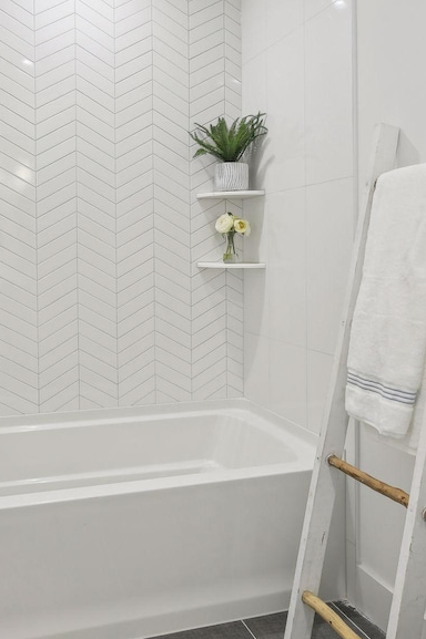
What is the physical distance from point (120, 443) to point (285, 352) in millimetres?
817

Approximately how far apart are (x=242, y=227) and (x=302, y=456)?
100 cm

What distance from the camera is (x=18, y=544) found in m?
1.96

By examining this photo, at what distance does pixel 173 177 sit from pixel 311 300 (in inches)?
35.4

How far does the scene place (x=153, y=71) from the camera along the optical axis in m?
2.86

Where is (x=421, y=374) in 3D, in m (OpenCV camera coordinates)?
(0.52, 0.14, 1.73)

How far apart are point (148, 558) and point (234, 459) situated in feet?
2.83

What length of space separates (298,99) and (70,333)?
136 cm

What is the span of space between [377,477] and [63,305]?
142cm

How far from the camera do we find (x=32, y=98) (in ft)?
8.71

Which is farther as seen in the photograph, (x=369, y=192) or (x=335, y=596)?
(x=335, y=596)

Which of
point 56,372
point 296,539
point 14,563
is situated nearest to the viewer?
point 14,563

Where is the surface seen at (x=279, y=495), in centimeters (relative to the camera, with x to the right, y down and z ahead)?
(22, 58, 228)

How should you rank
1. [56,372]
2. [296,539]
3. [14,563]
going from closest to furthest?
1. [14,563]
2. [296,539]
3. [56,372]

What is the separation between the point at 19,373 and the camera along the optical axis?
2.74 metres

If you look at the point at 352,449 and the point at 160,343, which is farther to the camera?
the point at 160,343

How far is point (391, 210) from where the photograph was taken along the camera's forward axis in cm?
188

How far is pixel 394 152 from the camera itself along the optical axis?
78.4 inches

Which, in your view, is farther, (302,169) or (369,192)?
(302,169)

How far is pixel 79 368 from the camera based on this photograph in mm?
2841

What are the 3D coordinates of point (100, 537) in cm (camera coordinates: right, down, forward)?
(-35, 66, 205)

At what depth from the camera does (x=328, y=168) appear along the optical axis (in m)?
2.36

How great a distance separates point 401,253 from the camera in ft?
5.95
